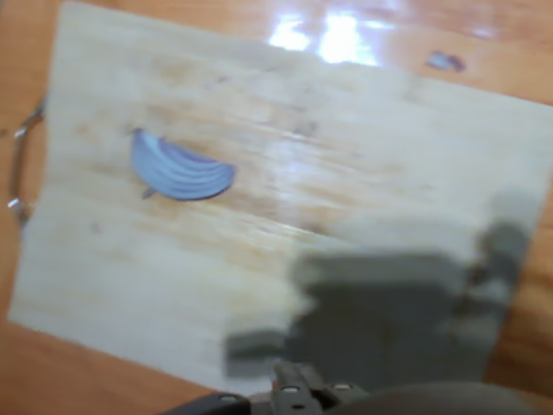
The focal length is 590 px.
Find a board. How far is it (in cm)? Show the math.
Position in the image: (339, 268)
Endpoints: (46, 174), (518, 273)
Size in the image = sqrt((518 - 46)^2 + (273 - 174)^2) = 482 px
Actual size ≈ 32.5 cm
Depth = focal length * actual size / size in the image = 590 * 32.5 / 482 = 39.8 cm
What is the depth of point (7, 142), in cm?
45.2
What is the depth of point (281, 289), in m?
0.410
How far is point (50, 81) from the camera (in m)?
0.421
